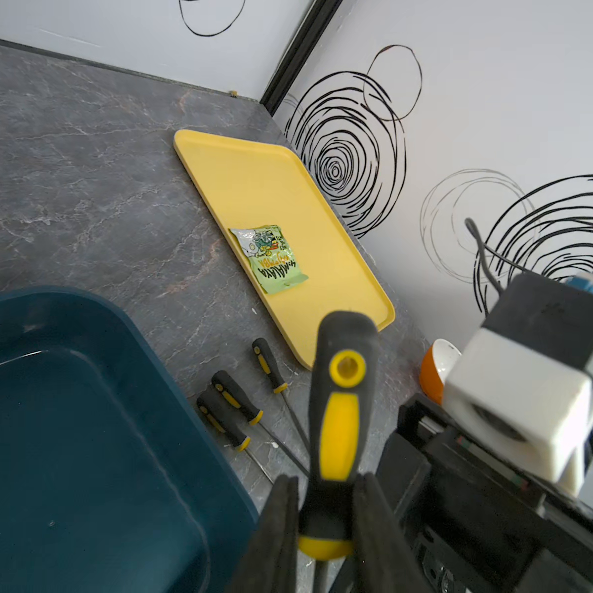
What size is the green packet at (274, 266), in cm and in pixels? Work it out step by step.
Actual size ≈ 9.4 cm
Edges: (253, 229), (287, 289)
Apparent size = √((287 - 253)² + (289 - 229)²) = 69 px
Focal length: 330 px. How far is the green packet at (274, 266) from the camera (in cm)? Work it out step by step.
Depth = focal length × actual size / apparent size = 330 × 9.4 / 69 = 45.0 cm
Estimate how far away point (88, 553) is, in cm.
21.7
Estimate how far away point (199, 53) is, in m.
0.576
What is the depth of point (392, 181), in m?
0.686
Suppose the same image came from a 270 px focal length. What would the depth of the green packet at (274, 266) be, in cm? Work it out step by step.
Depth = focal length × actual size / apparent size = 270 × 9.4 / 69 = 36.8 cm
